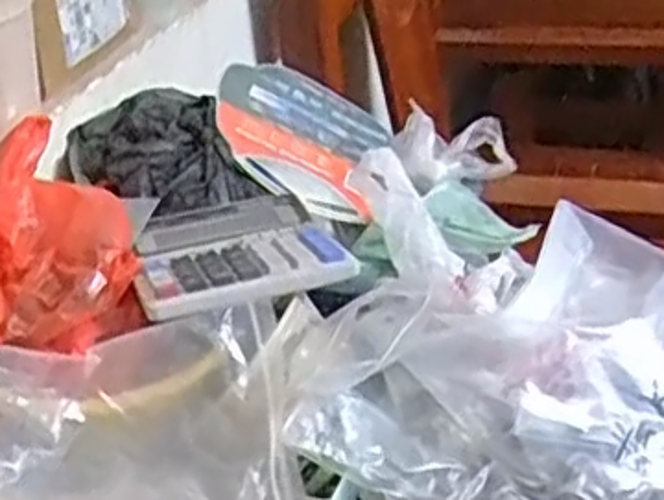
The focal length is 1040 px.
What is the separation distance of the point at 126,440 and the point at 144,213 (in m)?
0.21

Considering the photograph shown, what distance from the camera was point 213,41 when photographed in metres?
1.21

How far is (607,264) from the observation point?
924mm

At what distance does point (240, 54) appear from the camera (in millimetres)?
1287

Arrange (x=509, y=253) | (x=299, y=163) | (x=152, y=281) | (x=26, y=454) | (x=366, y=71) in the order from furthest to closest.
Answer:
(x=366, y=71) > (x=299, y=163) > (x=509, y=253) > (x=152, y=281) > (x=26, y=454)

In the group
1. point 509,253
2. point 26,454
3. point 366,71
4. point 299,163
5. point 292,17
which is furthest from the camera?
point 366,71

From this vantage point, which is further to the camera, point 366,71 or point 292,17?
point 366,71

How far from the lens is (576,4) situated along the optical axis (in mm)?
1836

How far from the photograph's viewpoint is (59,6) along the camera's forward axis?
0.95m

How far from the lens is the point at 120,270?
0.77m

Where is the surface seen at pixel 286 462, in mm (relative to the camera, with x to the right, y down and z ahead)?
(-30, 142, 697)

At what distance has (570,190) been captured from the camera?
1.29 metres

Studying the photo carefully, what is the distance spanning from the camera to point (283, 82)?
1.05 m

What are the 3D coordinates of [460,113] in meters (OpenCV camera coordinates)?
(0.237, -0.253, 1.950)

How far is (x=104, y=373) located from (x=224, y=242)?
160 millimetres

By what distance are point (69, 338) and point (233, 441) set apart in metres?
0.14

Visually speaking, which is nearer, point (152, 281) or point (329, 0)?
point (152, 281)

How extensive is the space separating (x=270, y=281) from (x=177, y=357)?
0.08m

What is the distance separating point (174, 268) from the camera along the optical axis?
2.565 ft

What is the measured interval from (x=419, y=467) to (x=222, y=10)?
69.3 cm

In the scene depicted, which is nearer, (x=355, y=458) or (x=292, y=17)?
(x=355, y=458)

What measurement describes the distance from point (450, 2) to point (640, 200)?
0.69 meters

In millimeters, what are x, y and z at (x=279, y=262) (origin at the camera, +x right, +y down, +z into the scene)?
(-39, 9, 763)
